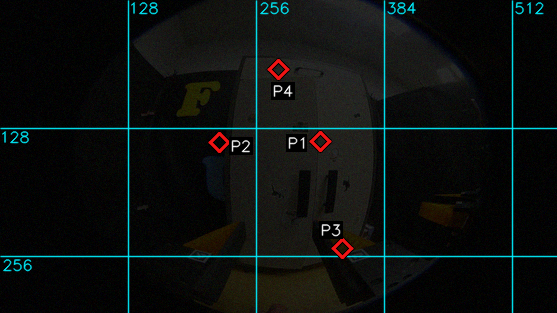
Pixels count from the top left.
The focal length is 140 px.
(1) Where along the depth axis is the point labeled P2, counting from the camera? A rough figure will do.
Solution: 82 centimeters
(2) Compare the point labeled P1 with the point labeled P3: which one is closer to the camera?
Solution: the point labeled P3
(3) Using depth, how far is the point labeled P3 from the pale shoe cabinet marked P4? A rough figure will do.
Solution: 59 centimeters
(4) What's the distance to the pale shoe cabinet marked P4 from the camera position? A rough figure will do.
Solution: 43 centimeters
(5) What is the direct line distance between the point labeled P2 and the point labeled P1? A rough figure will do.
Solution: 65 centimeters
